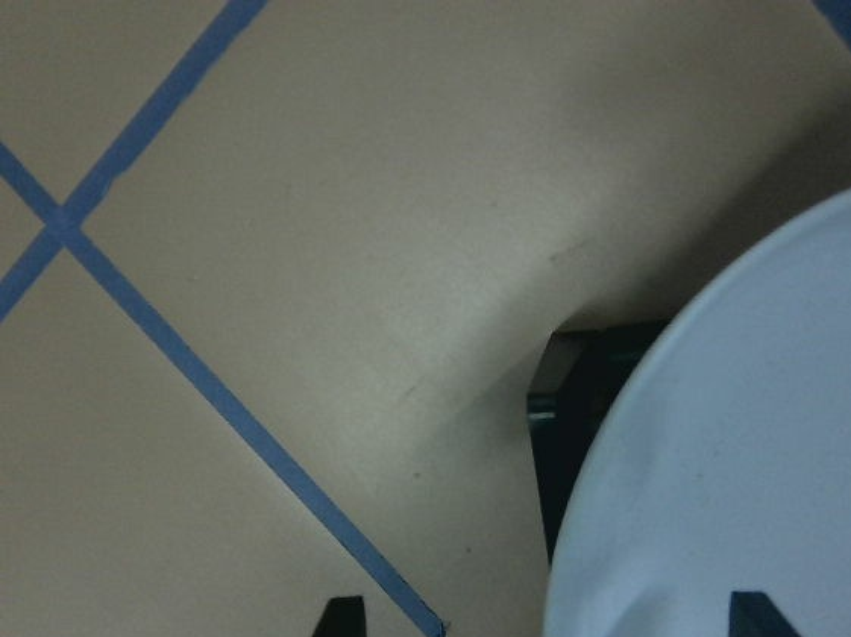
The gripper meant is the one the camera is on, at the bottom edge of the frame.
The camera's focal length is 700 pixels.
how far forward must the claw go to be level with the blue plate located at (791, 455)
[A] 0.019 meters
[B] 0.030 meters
B
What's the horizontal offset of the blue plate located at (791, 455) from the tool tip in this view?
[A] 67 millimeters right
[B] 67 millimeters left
A
